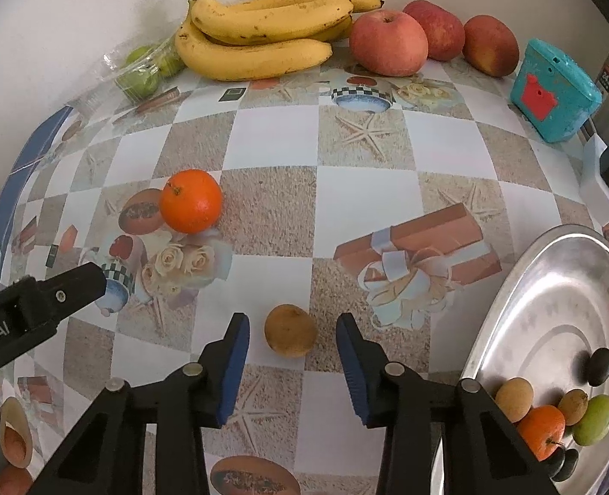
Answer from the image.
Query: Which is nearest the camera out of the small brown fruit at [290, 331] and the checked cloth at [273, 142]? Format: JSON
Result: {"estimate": "small brown fruit"}
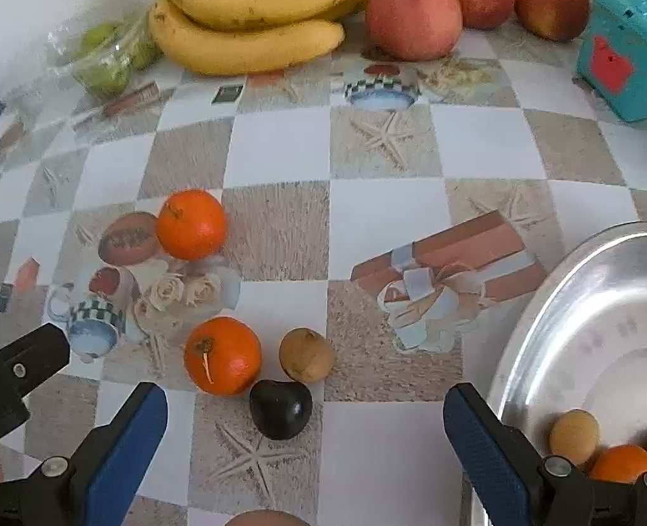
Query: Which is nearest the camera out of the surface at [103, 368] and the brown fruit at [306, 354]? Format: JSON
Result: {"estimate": "brown fruit at [306, 354]"}
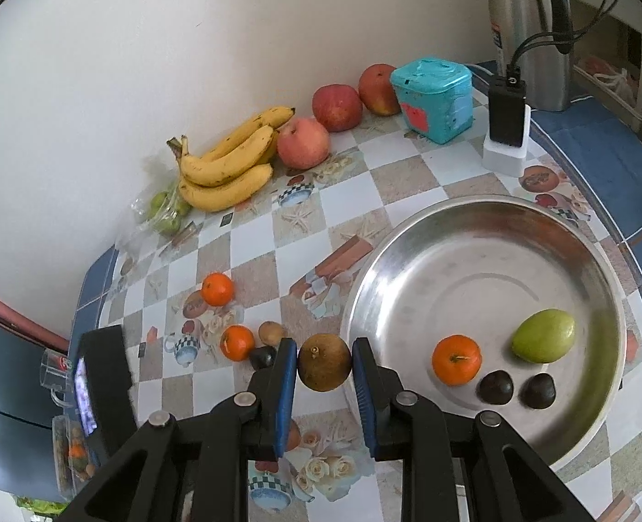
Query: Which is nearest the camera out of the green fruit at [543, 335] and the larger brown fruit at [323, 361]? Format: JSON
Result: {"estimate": "larger brown fruit"}
